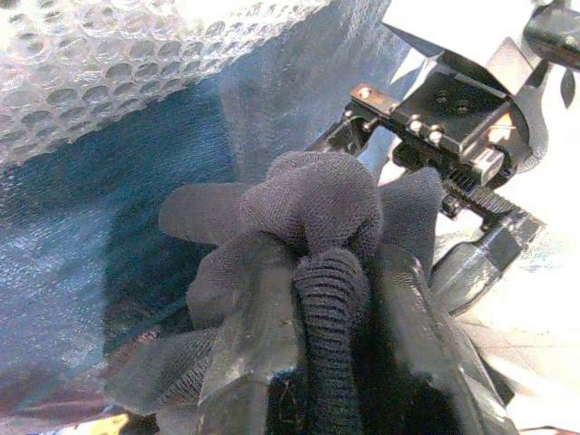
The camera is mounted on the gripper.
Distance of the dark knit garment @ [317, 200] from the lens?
8 cm
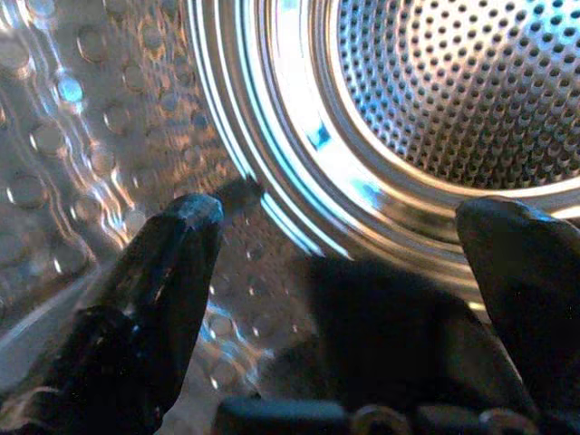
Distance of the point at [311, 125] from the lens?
44 cm
